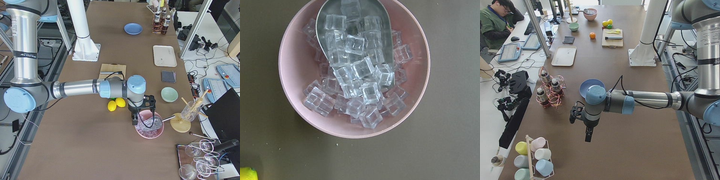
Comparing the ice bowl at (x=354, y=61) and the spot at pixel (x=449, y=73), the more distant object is the spot at pixel (x=449, y=73).
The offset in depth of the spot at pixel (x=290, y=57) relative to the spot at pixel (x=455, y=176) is -3.4 inches.
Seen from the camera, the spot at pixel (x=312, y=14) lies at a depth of 12.0 inches.
